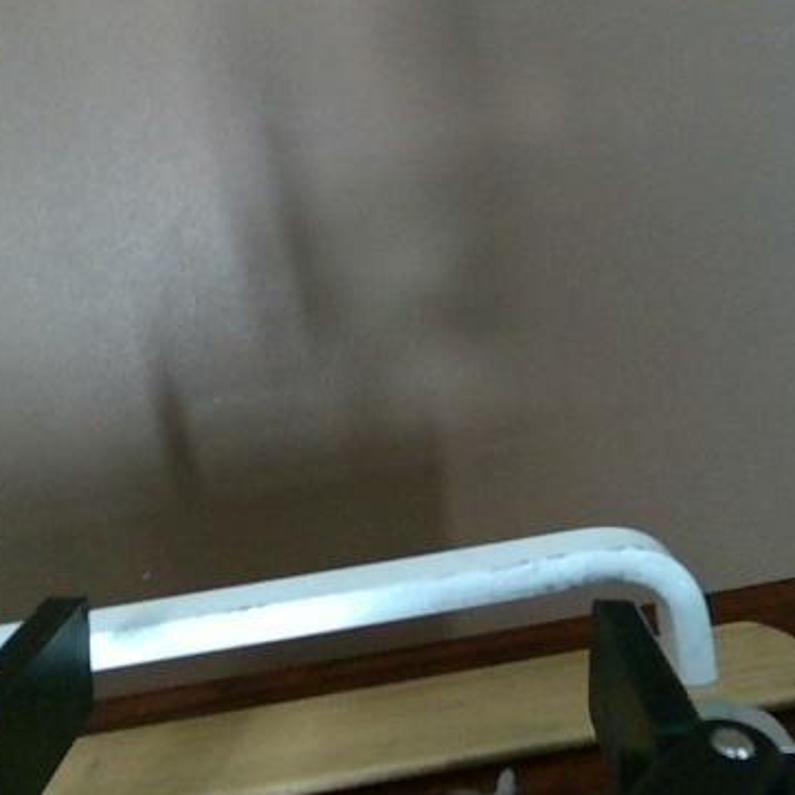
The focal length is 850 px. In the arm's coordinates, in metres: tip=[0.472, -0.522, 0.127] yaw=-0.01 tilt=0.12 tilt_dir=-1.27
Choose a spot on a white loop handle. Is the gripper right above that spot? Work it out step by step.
White loop handle: pixel (304, 607)
Where the gripper would land: (342, 621)
Gap right in the image ~ -0.007 m
Gap up in the image ~ 0.003 m
Image right, in the arm's axes = (cos(yaw), sin(yaw)) = (cos(-0.01), sin(-0.01)) = (1.000, -0.010)
Image up, in the arm's axes = (-sin(yaw), cos(yaw)) = (0.010, 1.000)
Move = gap right * image right + gap up * image up = -0.007 * (1.000, -0.010) + 0.003 * (0.010, 1.000) = (-0.007, 0.003) m
Target = tip + move = (0.472, -0.522) + (-0.007, 0.003) = (0.465, -0.519) m
Length of the move = sqrt((-0.007)**2 + 0.003**2) = 0.008 m
Lined up (within 0.02 m)? 0.008 < 0.02, so yes
